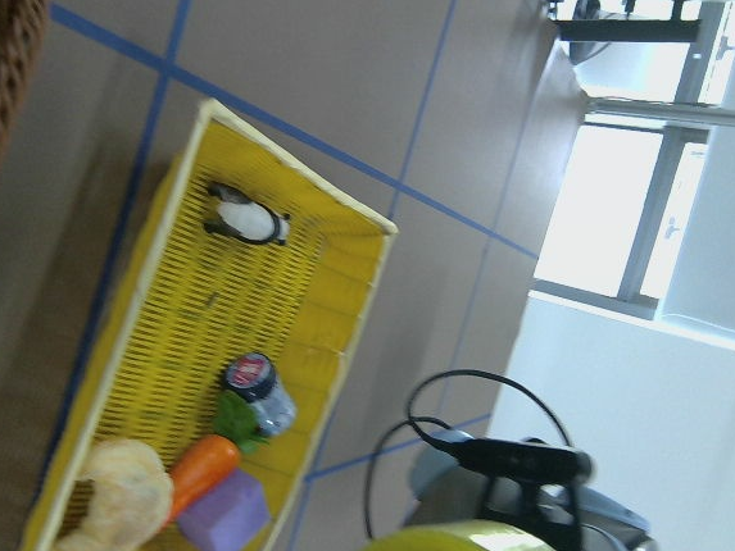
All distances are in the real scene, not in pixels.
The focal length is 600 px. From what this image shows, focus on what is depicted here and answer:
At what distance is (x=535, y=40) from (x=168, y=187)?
893 mm

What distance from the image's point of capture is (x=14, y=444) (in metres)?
0.417

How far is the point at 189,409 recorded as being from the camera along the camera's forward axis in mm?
544

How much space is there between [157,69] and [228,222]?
128 millimetres

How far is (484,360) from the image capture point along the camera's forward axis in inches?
53.37

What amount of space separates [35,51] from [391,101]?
19.17 inches

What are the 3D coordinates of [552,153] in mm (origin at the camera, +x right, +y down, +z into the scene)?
(424, -282, 1376)

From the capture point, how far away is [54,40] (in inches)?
14.38

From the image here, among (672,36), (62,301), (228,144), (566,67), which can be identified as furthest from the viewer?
(566,67)

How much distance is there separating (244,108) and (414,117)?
0.321 m

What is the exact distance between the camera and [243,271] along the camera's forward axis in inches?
22.28

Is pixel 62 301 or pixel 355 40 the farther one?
pixel 355 40

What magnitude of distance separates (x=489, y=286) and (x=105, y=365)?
0.950 m

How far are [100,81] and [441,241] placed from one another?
654mm

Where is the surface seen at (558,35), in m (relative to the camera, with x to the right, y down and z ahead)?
(0.380, -0.478, 1.187)

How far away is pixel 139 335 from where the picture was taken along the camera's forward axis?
0.477m

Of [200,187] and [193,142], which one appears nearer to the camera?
[193,142]

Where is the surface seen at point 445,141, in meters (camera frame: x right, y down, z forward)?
(0.116, -0.199, 0.886)

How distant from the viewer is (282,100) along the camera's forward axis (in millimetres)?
561

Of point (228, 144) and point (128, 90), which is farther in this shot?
point (228, 144)

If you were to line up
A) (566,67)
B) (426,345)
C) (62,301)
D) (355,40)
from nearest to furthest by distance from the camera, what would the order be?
1. (62,301)
2. (355,40)
3. (426,345)
4. (566,67)

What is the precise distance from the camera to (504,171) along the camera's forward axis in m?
1.140

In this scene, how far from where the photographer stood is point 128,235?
0.450 m
